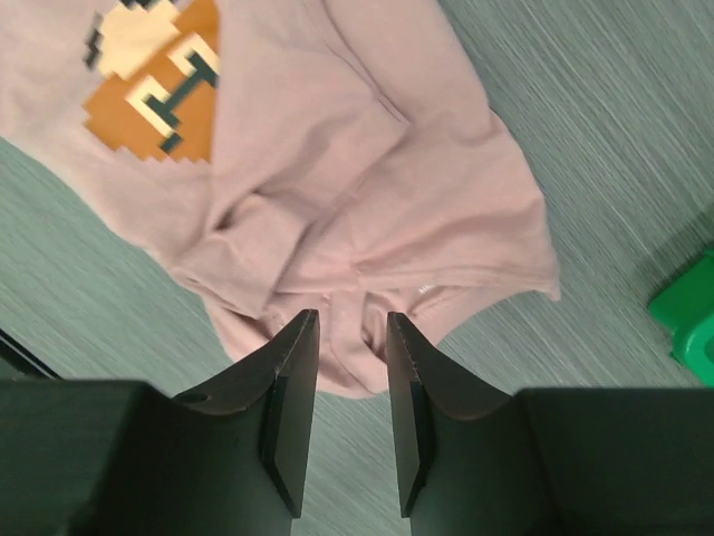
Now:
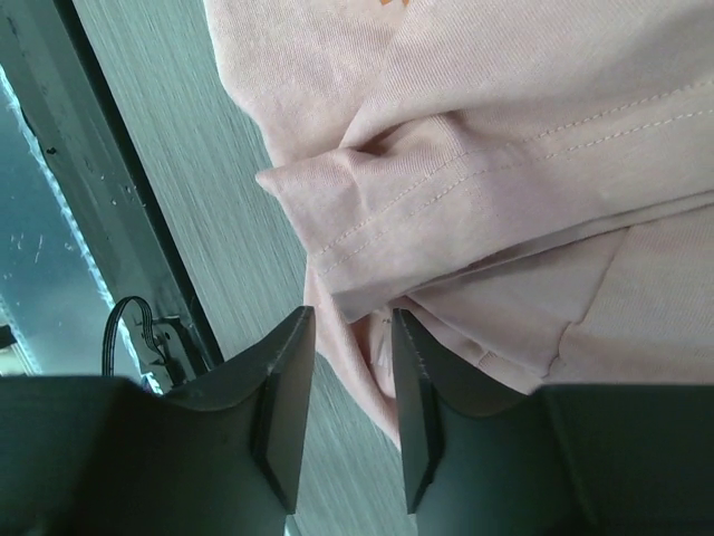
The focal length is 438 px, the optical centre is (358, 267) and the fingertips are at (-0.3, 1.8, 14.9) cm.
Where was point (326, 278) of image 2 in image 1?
[234, 298]
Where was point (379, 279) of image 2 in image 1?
[261, 279]
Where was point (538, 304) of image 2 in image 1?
[334, 253]
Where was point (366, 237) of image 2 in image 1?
[244, 267]
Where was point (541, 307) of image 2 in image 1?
[336, 254]
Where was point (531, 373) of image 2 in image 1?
[352, 290]
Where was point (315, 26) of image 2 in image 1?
[162, 186]
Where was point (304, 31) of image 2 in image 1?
[157, 191]
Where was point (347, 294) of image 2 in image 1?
[249, 300]
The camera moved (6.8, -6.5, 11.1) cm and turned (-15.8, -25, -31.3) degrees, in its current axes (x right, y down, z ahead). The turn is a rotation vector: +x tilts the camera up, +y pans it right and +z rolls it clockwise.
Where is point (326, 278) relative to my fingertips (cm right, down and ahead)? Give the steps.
In image 1: (234, 298)
Lens distortion: small
Without the rotation = (234, 298) rotated by (15.8, 25, 31.3) degrees = (455, 163)
Parallax in x = 455 - 326 = 129 px
Pixels from centre = 455 - 358 = 97 px
Depth = (focal length * move right - pixels from centre * move ahead) / parallax = (438 * 6.8 - 97 * 11.1) / 129 = (2978.4 - 1076.7) / 129 = 1901.7 / 129 = 14.7 cm
Right of the camera = (x - centre x) * depth / focal length = (326 - 358) * 14.7 / 438 = -1.1 cm
Down from the camera = (y - centre y) * depth / focal length = (278 - 267) * 14.7 / 438 = 0.4 cm
Offset = (right, down, depth) - fingertips = (-1.1, 0.4, 14.7) - (-0.3, 1.8, 14.9) = (-0.8, -1.4, -0.2) cm
Is that point where the fingertips would close? maybe
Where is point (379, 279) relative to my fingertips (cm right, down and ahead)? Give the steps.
In image 1: (261, 279)
Lens distortion: small
Without the rotation = (261, 279) rotated by (15.8, 25, 31.3) degrees = (489, 158)
Parallax in y = 158 - 279 = -121 px
Pixels from centre = 158 - 267 = -109 px
Depth = (focal length * move down - pixels from centre * move ahead) / parallax = (438 * (-6.5) - (-109) * 11.1) / (-121) = (-2847 - (-1209.9)) / (-121) = -1637.1 / (-121) = 13.5 cm
Right of the camera = (x - centre x) * depth / focal length = (379 - 358) * 13.5 / 438 = 0.6 cm
Down from the camera = (y - centre y) * depth / focal length = (279 - 267) * 13.5 / 438 = 0.4 cm
Offset = (right, down, depth) - fingertips = (0.6, 0.4, 13.5) - (-0.3, 1.8, 14.9) = (0.9, -1.4, -1.4) cm
Is that point where the fingertips would close? no
